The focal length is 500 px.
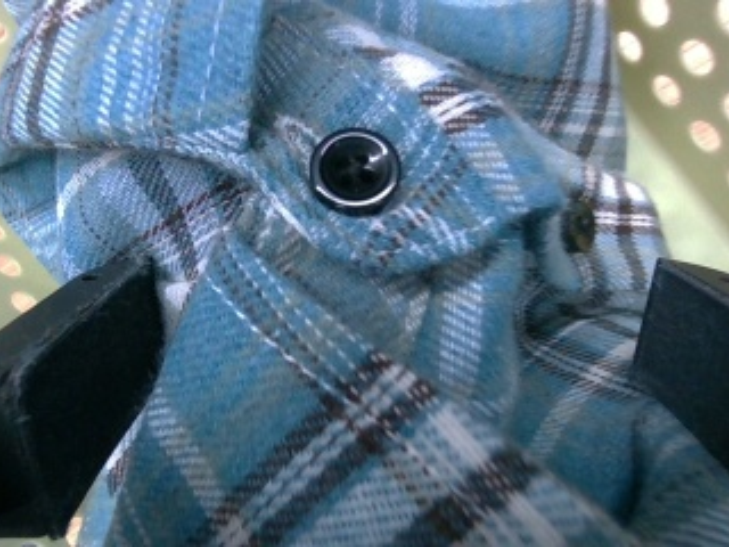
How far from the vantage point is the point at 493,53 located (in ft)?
0.319

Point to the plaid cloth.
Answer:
[365,308]

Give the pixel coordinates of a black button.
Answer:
(356,172)

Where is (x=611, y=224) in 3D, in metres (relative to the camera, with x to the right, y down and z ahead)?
(0.054, -0.011, 0.108)

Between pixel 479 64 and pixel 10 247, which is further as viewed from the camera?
pixel 10 247

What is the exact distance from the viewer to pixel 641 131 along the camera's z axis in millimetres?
145

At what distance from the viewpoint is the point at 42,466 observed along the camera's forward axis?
0.199 ft

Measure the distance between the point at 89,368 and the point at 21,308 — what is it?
0.364 ft

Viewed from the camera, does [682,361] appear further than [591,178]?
No

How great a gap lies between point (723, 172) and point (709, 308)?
0.239 feet

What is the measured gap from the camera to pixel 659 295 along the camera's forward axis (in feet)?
0.278

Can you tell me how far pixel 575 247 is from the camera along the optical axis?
9.4 cm

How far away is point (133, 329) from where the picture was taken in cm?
8.0

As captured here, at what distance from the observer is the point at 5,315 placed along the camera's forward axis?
14.9cm

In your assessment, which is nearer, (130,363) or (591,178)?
(130,363)

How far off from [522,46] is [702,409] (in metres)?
0.072

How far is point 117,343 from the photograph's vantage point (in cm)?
7.6

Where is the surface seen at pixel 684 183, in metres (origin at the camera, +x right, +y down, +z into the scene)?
(0.092, -0.026, 0.142)
